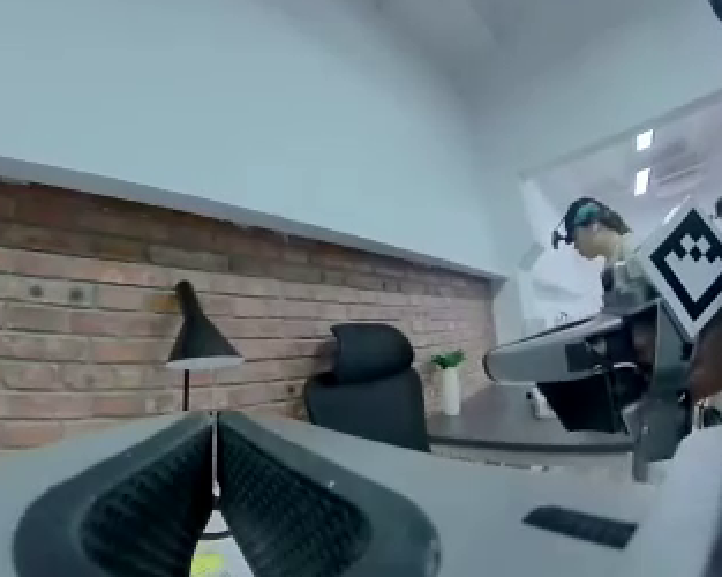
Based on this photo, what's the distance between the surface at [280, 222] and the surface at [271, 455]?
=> 897 mm.
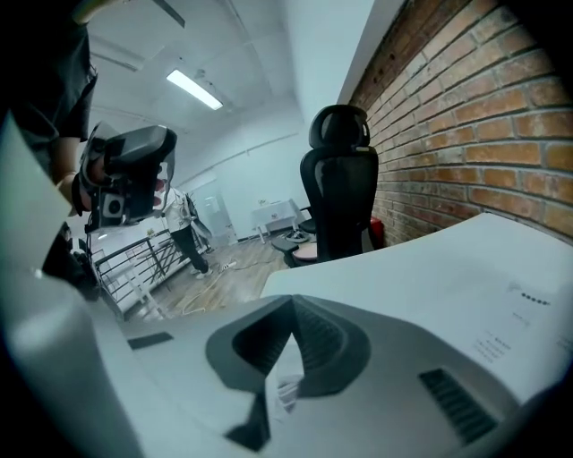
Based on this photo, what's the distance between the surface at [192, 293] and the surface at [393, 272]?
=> 2459 mm.
